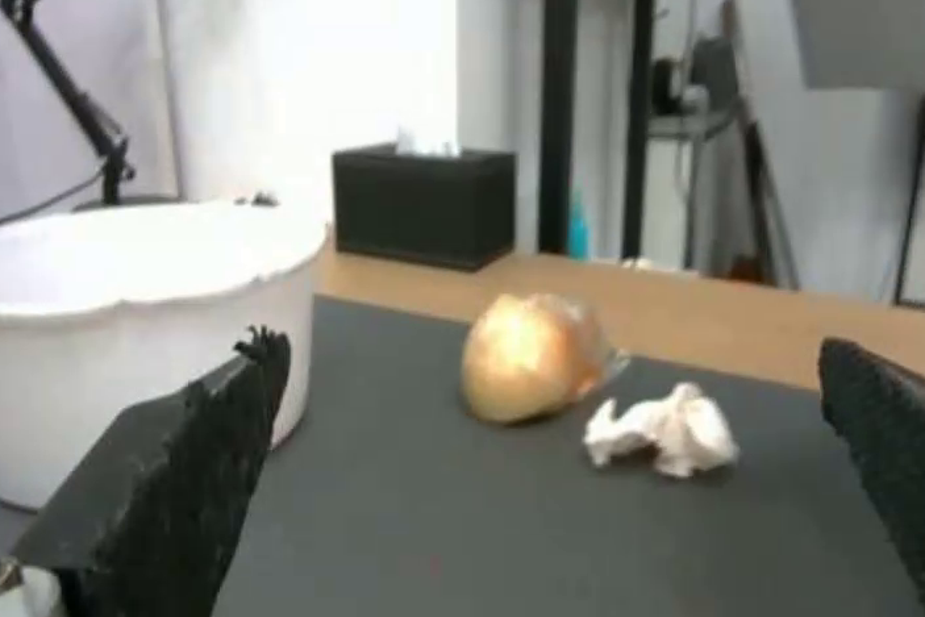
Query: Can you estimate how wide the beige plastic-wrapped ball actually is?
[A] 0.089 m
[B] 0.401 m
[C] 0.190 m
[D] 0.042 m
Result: A
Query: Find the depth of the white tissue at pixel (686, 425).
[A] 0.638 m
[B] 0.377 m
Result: B
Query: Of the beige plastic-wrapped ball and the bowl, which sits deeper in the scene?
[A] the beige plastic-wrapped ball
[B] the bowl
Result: A
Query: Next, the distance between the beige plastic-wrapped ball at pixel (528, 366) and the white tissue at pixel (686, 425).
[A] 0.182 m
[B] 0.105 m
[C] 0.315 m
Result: B
